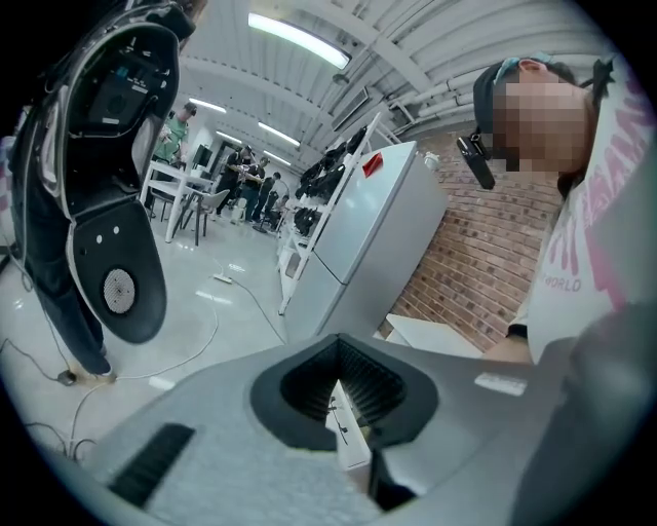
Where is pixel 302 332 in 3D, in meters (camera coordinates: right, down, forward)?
(-0.204, 0.498, 0.967)

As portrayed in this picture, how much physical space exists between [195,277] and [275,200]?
397.2 centimetres

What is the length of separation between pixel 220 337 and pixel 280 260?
1.31 meters

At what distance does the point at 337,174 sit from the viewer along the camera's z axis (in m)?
1.17

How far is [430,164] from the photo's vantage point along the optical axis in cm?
79.5

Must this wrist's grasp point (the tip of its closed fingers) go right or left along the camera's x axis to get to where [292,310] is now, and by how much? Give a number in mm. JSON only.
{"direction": "left", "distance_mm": 340}

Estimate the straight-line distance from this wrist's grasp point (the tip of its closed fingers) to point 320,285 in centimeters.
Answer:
85.1

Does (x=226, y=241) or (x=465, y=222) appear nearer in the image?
(x=465, y=222)

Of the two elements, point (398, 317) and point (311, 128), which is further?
point (311, 128)

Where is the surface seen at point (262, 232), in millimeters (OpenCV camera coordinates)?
(-1830, -674, 3773)

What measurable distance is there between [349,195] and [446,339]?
1005 mm

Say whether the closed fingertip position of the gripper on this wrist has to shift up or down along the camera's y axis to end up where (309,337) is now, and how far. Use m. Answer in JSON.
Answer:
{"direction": "down", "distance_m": 0.430}

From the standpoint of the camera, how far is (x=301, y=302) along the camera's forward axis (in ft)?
3.63

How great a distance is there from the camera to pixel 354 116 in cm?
187.1

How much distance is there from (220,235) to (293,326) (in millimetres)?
2109

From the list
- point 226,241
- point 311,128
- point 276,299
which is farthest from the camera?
point 311,128

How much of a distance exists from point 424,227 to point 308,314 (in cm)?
94.5

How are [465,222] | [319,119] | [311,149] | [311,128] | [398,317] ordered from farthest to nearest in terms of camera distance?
[311,149], [311,128], [319,119], [465,222], [398,317]

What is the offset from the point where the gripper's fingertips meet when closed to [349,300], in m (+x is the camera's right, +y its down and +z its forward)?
(0.089, 0.189, 0.755)

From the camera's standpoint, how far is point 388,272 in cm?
91.0

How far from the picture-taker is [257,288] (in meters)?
1.53

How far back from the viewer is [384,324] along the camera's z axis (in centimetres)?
110.7

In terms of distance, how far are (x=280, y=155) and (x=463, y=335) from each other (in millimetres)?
5824

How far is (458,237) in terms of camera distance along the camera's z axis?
2.865 feet

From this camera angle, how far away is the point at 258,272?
1.83 meters

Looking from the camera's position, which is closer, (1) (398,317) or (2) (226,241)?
(1) (398,317)

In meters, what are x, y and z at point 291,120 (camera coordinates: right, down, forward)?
(-1.022, -3.389, 2.964)
